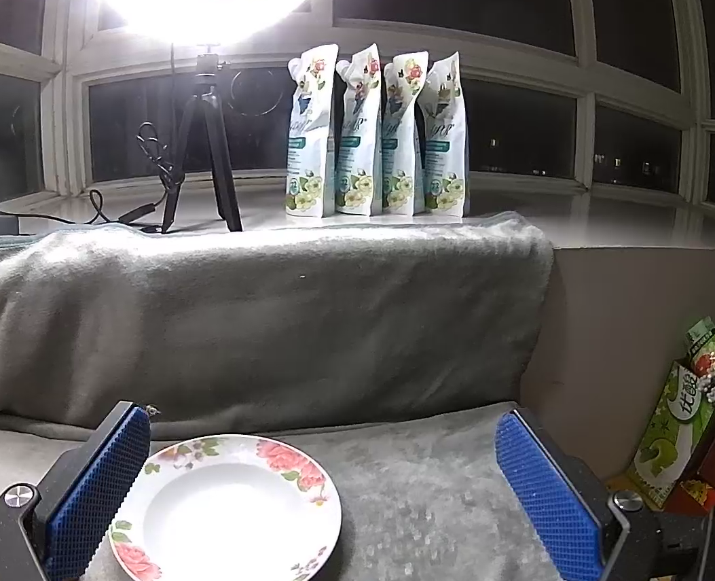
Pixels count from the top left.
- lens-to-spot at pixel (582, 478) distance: 3.0 inches
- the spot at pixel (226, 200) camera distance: 16.4 inches
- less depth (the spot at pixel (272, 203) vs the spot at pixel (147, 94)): The spot at pixel (272, 203)
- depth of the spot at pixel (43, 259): 12.5 inches
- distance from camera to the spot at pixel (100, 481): 2.9 inches
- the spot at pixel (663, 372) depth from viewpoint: 21.6 inches
